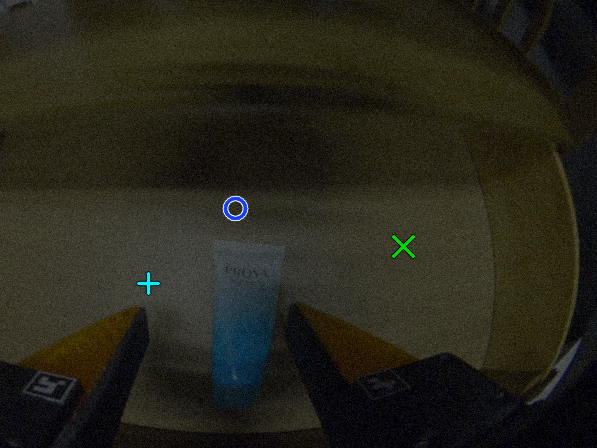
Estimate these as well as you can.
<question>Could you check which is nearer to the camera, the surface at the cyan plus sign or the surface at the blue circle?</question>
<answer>The nearer to the camera, of the surface at the cyan plus sign and the surface at the blue circle, is the surface at the cyan plus sign.</answer>
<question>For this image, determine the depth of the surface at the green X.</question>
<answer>The depth of the surface at the green X is 201 mm.</answer>
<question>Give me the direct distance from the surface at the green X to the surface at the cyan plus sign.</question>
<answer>The actual distance between the surface at the green X and the surface at the cyan plus sign is close to 173 mm.</answer>
